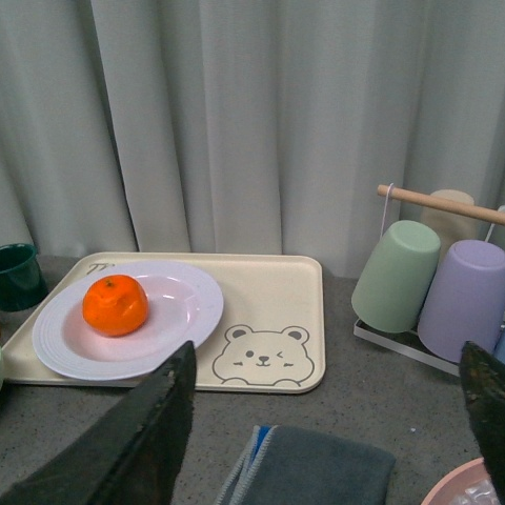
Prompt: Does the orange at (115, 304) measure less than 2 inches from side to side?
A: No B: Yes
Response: A

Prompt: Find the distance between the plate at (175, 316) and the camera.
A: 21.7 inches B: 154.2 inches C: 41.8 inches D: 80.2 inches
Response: A

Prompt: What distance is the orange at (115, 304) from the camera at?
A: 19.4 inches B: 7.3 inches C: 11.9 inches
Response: A

